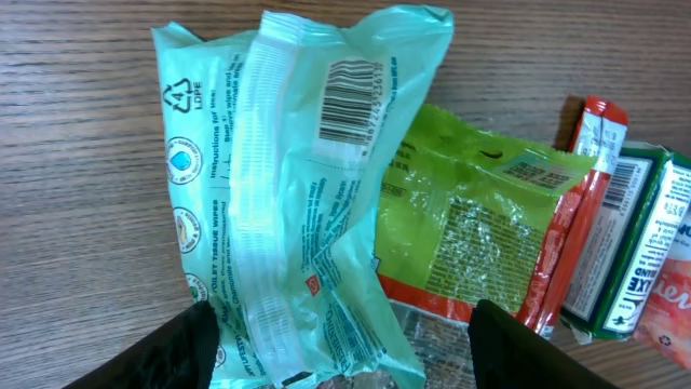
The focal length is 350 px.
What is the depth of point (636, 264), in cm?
17.0
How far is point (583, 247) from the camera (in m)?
0.184
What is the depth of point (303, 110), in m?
0.090
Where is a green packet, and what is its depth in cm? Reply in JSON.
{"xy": [641, 212], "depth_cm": 16.8}
